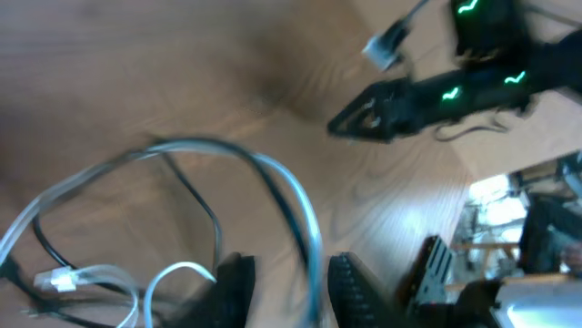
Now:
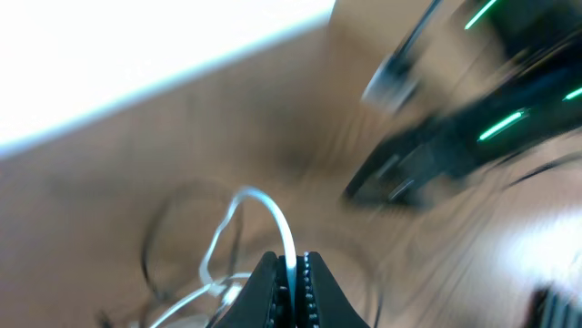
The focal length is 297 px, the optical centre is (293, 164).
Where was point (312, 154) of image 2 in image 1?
[288, 86]
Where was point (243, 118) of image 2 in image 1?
[226, 27]
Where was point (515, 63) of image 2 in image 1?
moved
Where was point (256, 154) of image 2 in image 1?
[237, 69]
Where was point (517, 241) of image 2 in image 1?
[425, 201]
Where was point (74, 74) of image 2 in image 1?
out of view
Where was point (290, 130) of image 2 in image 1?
[270, 56]
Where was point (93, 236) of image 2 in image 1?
[46, 104]
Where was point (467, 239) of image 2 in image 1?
[394, 191]
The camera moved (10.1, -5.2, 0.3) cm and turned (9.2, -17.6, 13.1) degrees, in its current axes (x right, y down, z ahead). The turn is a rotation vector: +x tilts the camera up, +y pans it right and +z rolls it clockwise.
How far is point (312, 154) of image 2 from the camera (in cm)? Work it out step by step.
In image 1: (288, 86)
Lens distortion: small
With the camera's turn undone = (288, 86) rotated by (-9.2, 17.6, -13.1) degrees = (367, 126)
Parallax in x = 367 - 312 = 55 px
Pixels from centre = 367 - 293 = 74 px
Depth = (focal length * move right - pixels from centre * move ahead) / parallax = (297 * 10.1 - 74 * 0.3) / 55 = (2999.7 - 22.2) / 55 = 2977.5 / 55 = 54.1 cm
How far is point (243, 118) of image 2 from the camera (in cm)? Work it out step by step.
In image 1: (226, 27)
Lens distortion: small
With the camera's turn undone = (226, 27) rotated by (-9.2, 17.6, -13.1) degrees = (297, 91)
Parallax in x = 297 - 243 = 54 px
Pixels from centre = 297 - 293 = 4 px
Depth = (focal length * move right - pixels from centre * move ahead) / parallax = (297 * 10.1 - 4 * 0.3) / 54 = (2999.7 - 1.2) / 54 = 2998.5 / 54 = 55.5 cm
